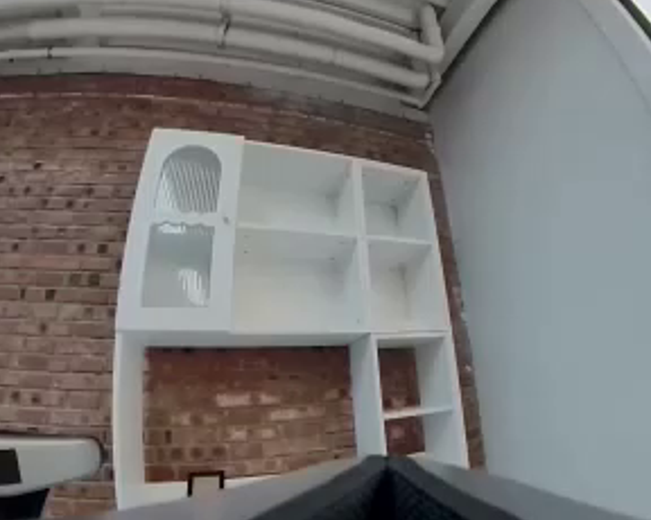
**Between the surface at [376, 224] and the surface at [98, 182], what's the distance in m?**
1.14 meters

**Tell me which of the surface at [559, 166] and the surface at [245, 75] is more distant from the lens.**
The surface at [245, 75]

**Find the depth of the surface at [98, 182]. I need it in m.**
1.26 meters

